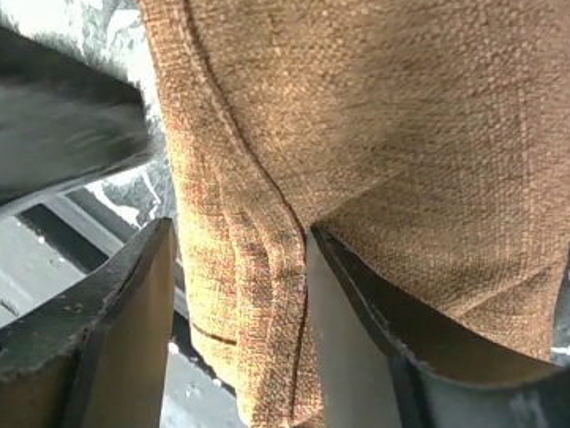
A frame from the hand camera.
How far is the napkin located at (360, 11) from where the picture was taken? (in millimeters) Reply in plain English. From the lens, the napkin located at (360, 11) is about 111 mm away.
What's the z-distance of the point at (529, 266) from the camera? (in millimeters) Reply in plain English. The estimated depth of the point at (529, 266) from the camera is 132 mm.
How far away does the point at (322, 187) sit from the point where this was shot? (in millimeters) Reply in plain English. Along the camera's viewing axis, the point at (322, 187) is 137 mm out.
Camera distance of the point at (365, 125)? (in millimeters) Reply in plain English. Looking through the camera, the point at (365, 125) is about 125 mm away.
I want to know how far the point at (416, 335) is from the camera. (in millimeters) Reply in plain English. Measured from the camera, the point at (416, 335) is 84 mm away.
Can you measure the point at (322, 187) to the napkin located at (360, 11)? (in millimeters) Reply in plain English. The segment joining the point at (322, 187) and the napkin located at (360, 11) has a length of 41 mm.
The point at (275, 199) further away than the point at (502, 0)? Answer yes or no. Yes.
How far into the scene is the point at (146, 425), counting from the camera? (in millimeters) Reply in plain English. From the lens, the point at (146, 425) is about 112 mm away.
